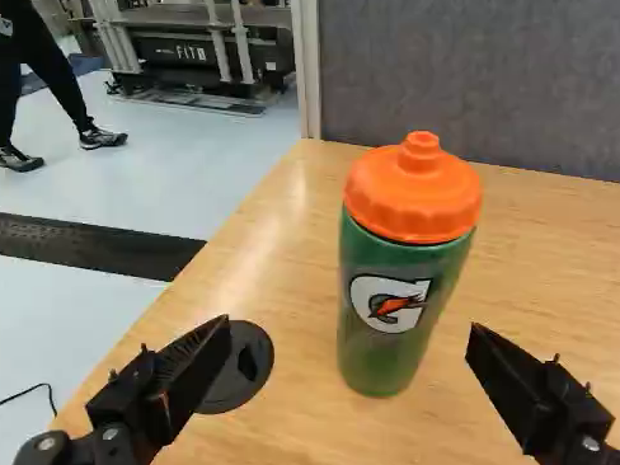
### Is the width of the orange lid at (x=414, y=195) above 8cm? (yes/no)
No

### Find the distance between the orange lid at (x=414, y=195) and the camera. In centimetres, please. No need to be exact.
13cm.

